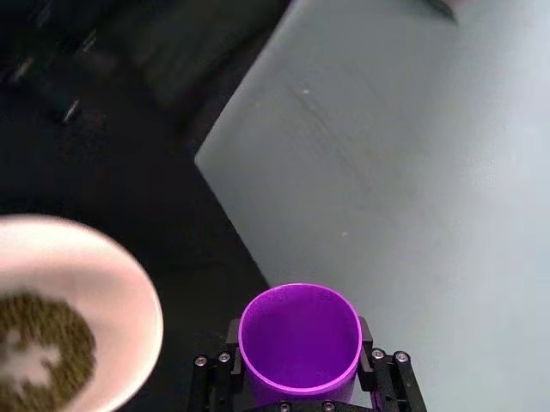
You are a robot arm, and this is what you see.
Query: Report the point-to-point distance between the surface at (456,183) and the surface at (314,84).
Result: 38.3 cm
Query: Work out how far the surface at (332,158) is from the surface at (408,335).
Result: 39.8 cm
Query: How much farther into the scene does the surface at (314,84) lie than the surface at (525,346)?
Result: 23.0 cm
